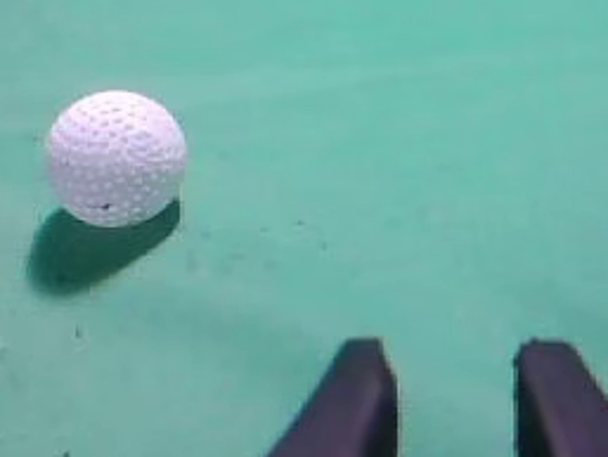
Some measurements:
Question: Give me the range from the camera to the ball at pixel [117, 155].
Answer: 33cm

Question: Give me the range from the camera to the point at [190, 204].
Answer: 35cm

Question: Give me the range from the camera to the point at [476, 297].
Answer: 30cm

Question: Give me the range from the camera to the point at [594, 406].
Answer: 10cm

Question: Give me the range from the camera to the point at [502, 164].
Answer: 34cm

